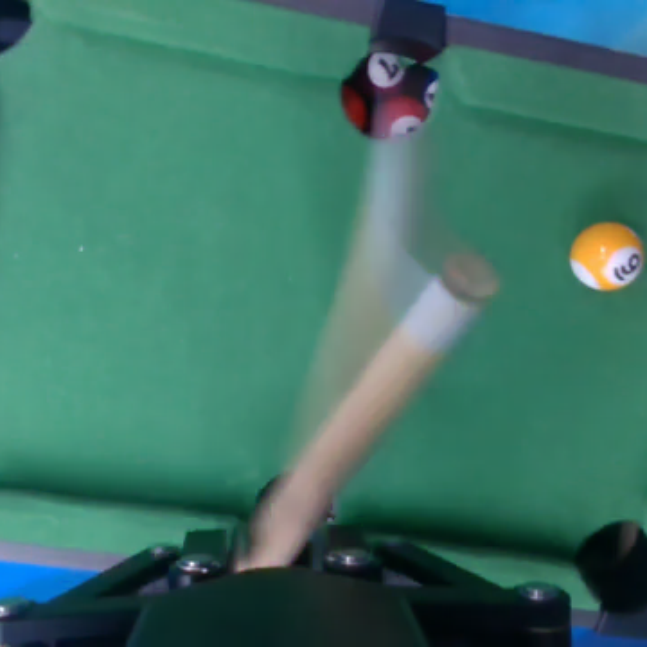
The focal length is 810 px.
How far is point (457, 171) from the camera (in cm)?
30.7
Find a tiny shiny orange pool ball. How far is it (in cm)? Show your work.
Position in the image: (610, 245)
Edge pixels: (607, 223), (607, 290)
Apparent size = 290 - 223 = 67 px
True size ≈ 2.5 cm
Distance from the camera = focal length × true size / apparent size = 810 × 2.5 / 67 = 30.2 cm
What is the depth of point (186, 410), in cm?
32.4
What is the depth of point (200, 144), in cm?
29.6
